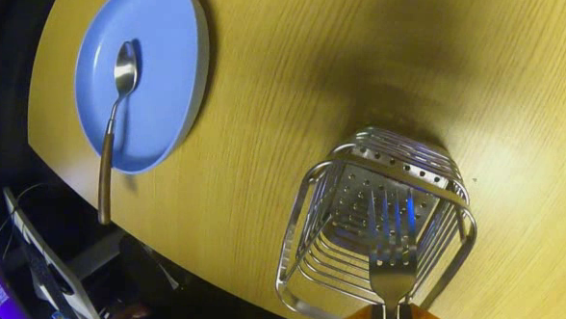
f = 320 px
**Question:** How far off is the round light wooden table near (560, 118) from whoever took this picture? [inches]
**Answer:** 5.4 in

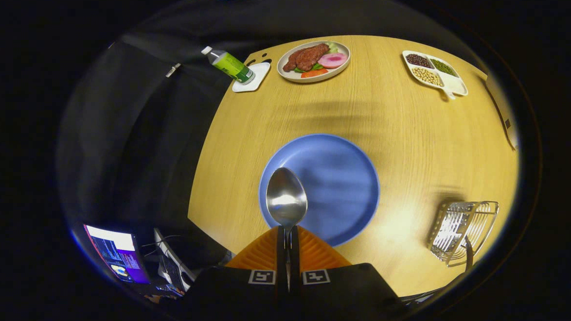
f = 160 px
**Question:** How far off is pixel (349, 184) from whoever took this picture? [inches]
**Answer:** 9.3 in

